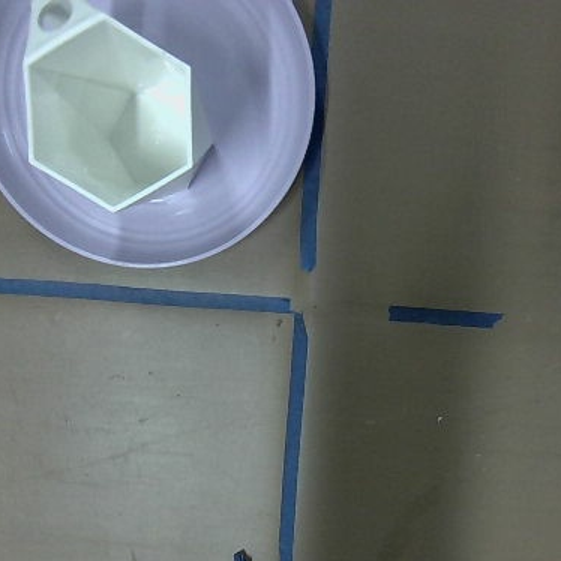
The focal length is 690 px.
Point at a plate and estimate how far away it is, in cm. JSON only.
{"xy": [252, 164], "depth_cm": 42.1}
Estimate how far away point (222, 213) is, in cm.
42.5
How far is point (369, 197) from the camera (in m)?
0.43
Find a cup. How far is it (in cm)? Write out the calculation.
Location: (113, 116)
Edges: (27, 109), (191, 98)
Size in pixels = √((191 − 27)² + (109 − 98)²) = 164 px
True size ≈ 9.2 cm
Distance = focal length × true size ÷ size in pixels = 690 × 9.2 ÷ 164 = 38.7 cm
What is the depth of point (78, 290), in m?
0.44
